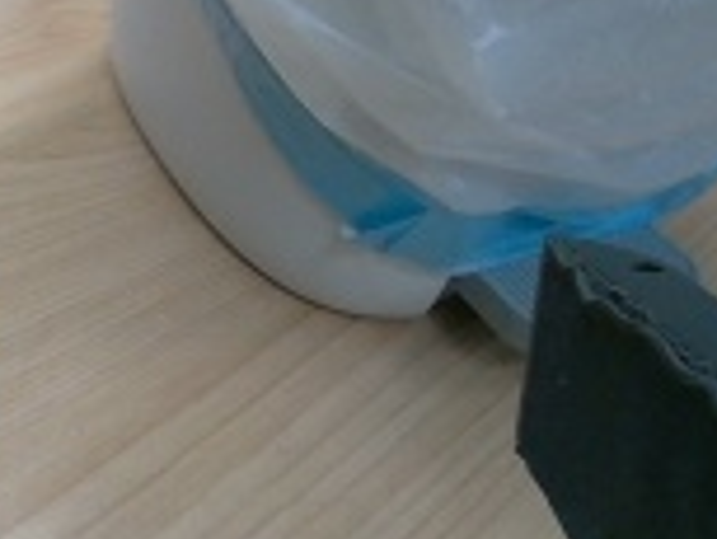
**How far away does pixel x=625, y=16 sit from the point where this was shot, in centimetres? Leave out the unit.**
20.6

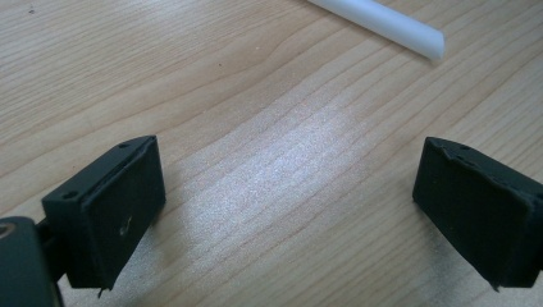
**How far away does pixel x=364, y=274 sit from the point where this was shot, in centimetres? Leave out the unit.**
9.0

